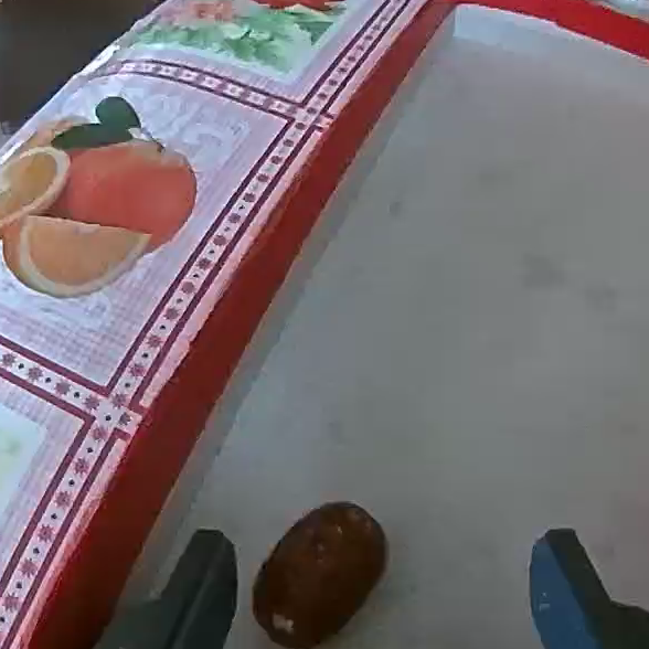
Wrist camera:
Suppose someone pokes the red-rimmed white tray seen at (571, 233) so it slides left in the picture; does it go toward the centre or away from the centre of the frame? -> toward the centre
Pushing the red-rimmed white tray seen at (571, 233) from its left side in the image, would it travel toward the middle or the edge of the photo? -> the edge
